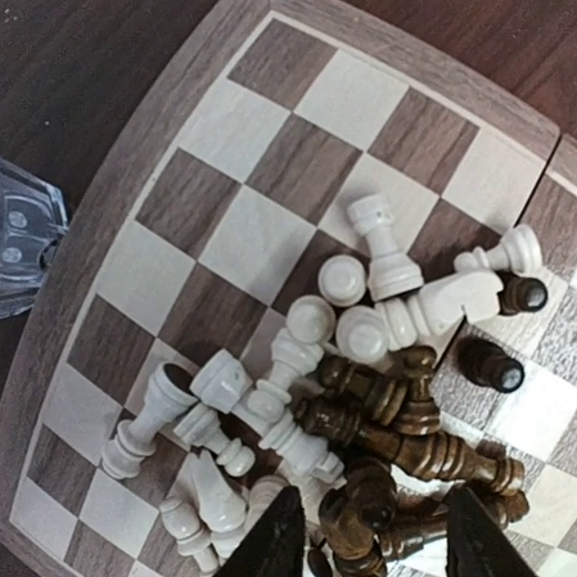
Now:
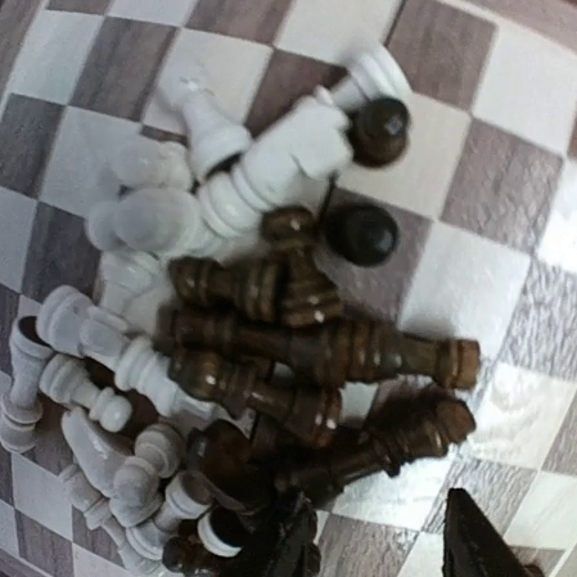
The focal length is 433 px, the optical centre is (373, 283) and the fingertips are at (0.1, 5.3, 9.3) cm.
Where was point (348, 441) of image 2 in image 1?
[429, 511]
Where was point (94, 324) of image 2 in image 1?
[265, 395]
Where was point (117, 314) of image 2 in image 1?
[285, 389]
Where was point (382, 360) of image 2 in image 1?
[462, 467]
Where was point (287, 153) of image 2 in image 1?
[458, 303]
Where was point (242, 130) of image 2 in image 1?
[416, 267]
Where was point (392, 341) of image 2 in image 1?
[471, 455]
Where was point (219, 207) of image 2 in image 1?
[395, 328]
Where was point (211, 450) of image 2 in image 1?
[345, 508]
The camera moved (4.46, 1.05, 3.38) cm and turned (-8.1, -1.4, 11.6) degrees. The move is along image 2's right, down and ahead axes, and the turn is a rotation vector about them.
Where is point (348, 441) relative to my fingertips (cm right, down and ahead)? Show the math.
Match in image 1: (429, 511)
Lens distortion: too large to triangulate
Depth ≈ 11.4 cm
Right of the camera = (x − centre x) × depth / focal length = (348 − 373) × 11.4 / 433 = -0.7 cm
Down from the camera = (y − centre y) × depth / focal length = (441 − 283) × 11.4 / 433 = 4.2 cm
From the fingertips = (right, down, depth) − fingertips = (-0.7, 4.2, 11.4) − (0.1, 5.3, 9.3) = (-0.8, -1.1, 2.1) cm
Between the fingers? no
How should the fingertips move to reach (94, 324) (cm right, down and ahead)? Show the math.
Match in image 1: (265, 395)
Lens distortion: too large to triangulate
Depth ≈ 9.0 cm
Right of the camera ≈ -6.7 cm
Down from the camera ≈ 1.0 cm
From the fingertips = (right, down, depth) − fingertips = (-6.7, 1.0, 9.0) − (0.1, 5.3, 9.3) = (-6.8, -4.3, -0.3) cm
Between the fingers? no
